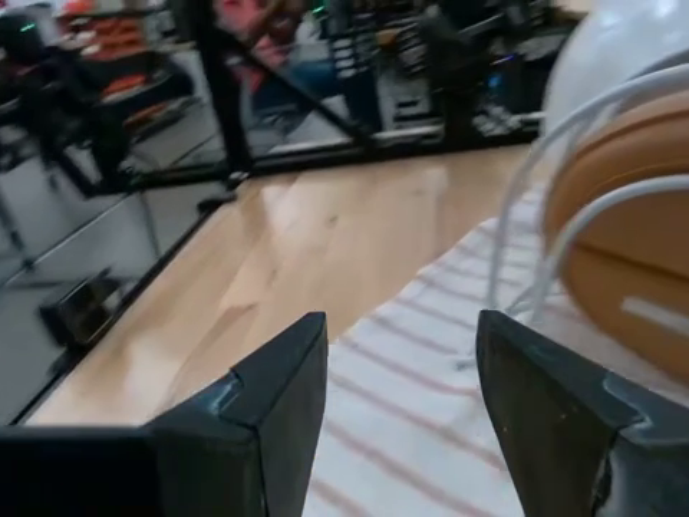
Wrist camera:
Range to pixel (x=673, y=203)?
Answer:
182 mm
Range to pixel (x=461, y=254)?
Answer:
413 mm
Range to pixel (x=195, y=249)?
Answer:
524 mm
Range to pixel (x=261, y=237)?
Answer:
521 mm
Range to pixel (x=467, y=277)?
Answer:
378 mm
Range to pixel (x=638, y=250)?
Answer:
210 mm
